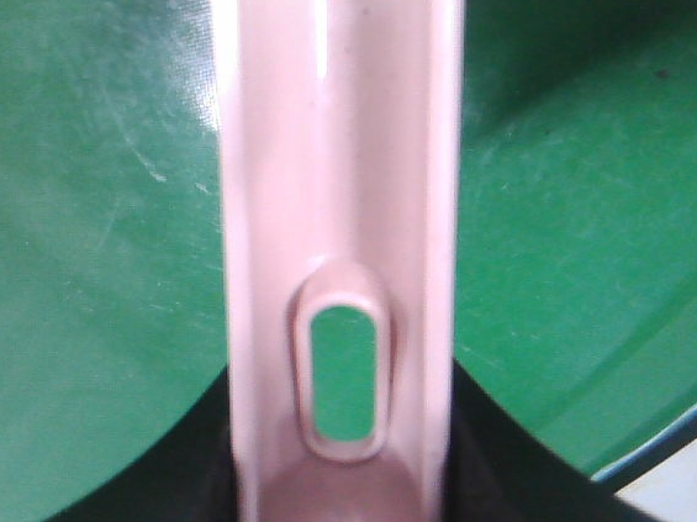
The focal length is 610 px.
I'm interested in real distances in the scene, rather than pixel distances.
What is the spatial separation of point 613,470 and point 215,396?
21.7 cm

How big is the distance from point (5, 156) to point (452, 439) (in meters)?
0.18

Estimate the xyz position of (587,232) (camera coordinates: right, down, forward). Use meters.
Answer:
(0.075, -0.009, 0.192)

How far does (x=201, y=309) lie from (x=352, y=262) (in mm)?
135

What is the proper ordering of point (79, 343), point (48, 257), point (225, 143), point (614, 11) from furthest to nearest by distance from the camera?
point (79, 343) > point (48, 257) > point (614, 11) > point (225, 143)

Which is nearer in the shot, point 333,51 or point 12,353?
point 333,51

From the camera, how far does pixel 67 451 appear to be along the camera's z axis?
0.29m

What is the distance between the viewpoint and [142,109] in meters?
0.18

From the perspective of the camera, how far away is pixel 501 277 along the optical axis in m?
0.21

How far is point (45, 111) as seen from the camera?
7.35 inches

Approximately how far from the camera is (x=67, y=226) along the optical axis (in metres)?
0.21

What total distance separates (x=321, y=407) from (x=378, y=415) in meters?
0.13

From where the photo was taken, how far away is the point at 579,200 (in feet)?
0.61

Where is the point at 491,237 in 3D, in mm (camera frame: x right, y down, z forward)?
(46, -8, 197)

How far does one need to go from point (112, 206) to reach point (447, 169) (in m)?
0.15

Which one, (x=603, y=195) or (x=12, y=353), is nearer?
(x=603, y=195)

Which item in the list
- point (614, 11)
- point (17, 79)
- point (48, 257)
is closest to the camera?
point (614, 11)

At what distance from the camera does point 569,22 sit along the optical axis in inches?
6.13

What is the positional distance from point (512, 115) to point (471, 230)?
40mm

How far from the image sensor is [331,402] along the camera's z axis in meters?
0.23

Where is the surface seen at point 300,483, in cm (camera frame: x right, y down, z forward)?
(-0.6, 2.6, 7.2)

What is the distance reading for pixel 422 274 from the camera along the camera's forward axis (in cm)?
9.8
